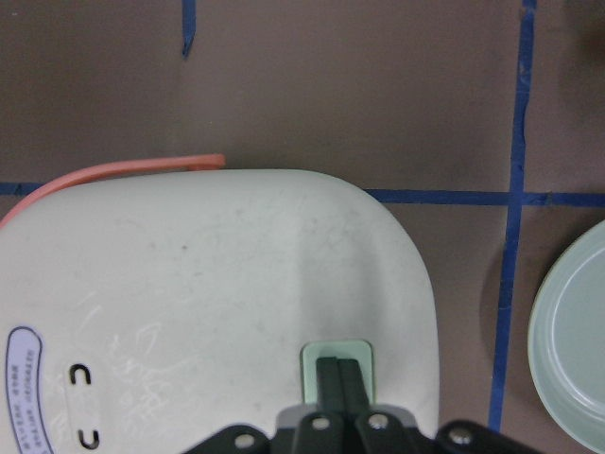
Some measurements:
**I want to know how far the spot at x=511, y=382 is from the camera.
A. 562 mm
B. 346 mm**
B

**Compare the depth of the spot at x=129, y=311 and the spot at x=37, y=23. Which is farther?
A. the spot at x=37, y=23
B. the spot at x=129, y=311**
A

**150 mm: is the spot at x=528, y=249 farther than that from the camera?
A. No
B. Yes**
B

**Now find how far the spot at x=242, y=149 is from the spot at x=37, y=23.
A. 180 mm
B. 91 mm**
A

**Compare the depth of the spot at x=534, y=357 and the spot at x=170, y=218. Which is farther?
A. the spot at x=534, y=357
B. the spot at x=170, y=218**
A

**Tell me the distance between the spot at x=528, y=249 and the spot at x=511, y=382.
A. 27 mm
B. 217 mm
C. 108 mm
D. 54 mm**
C

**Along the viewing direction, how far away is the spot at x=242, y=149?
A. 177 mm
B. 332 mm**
B

